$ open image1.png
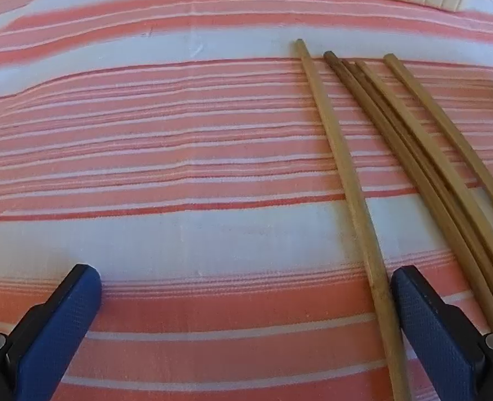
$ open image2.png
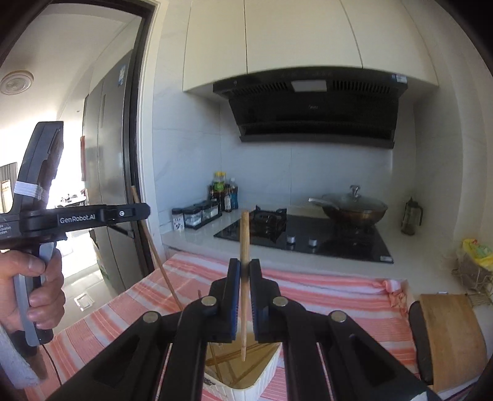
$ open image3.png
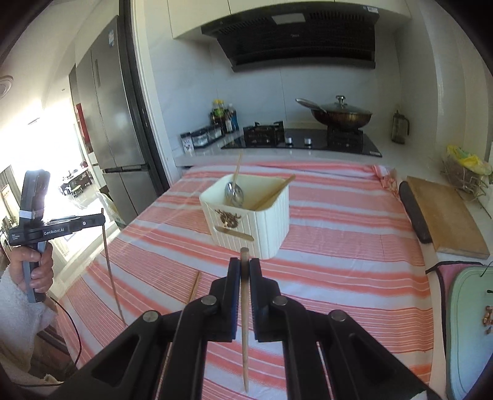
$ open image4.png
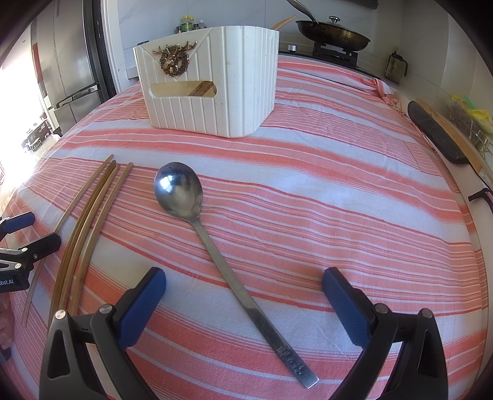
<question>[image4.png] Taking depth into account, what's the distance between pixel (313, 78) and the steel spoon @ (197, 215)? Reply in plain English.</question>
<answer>About 49.5 cm, straight-line.</answer>
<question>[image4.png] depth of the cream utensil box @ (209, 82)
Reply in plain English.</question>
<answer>About 15.3 cm.</answer>
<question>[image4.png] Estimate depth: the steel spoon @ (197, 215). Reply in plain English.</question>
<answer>I'd say 13.0 cm.</answer>
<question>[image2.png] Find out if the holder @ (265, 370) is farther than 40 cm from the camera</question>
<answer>No</answer>
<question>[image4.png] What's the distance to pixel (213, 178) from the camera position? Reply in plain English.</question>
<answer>Somewhere near 15.7 cm.</answer>
